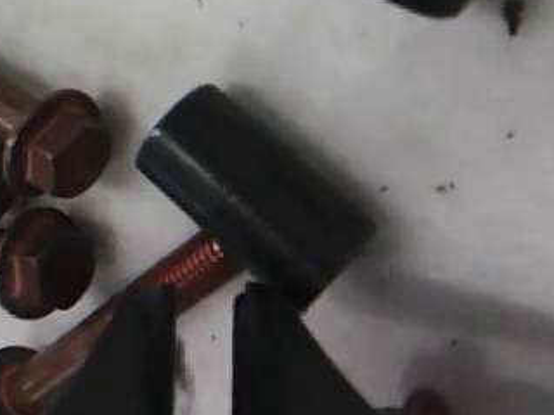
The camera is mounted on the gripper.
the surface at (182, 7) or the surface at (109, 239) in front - The surface at (182, 7)
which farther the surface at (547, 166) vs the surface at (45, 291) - The surface at (45, 291)
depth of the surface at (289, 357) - 97 millimeters
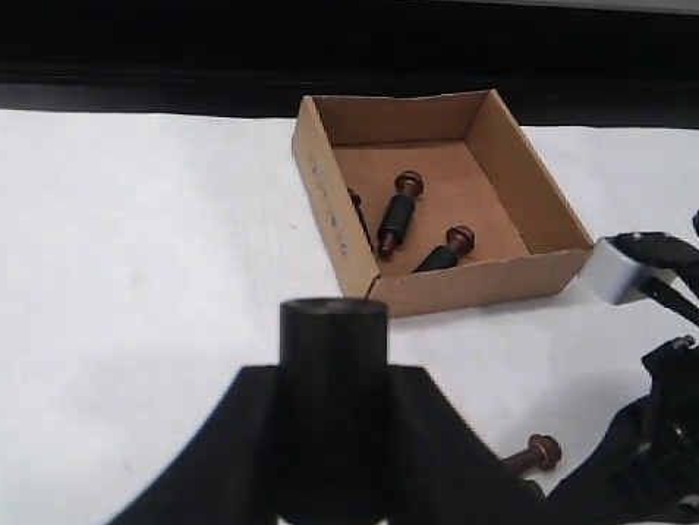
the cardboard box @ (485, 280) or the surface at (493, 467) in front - The surface at (493, 467)
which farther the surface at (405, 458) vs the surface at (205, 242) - The surface at (205, 242)
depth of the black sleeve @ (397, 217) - 466 millimeters
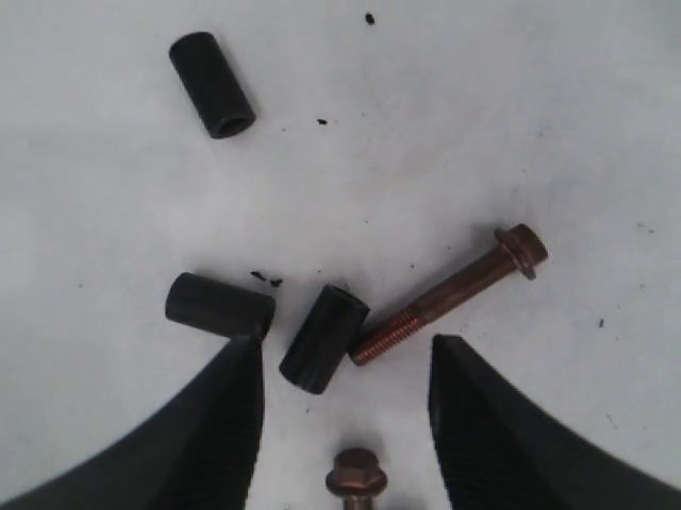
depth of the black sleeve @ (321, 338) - 169 millimeters
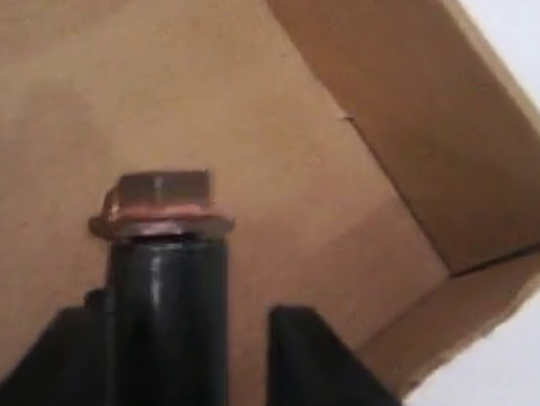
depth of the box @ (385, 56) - 194 millimeters
